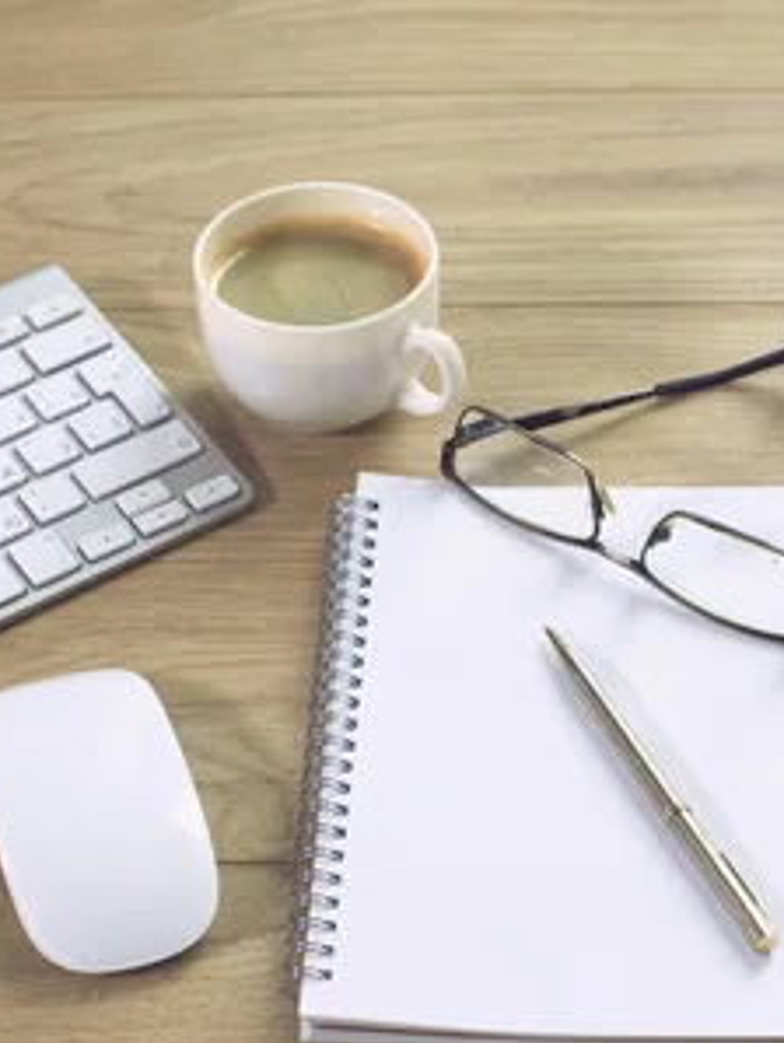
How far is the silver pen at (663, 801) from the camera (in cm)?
79.8
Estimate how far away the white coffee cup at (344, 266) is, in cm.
91.3
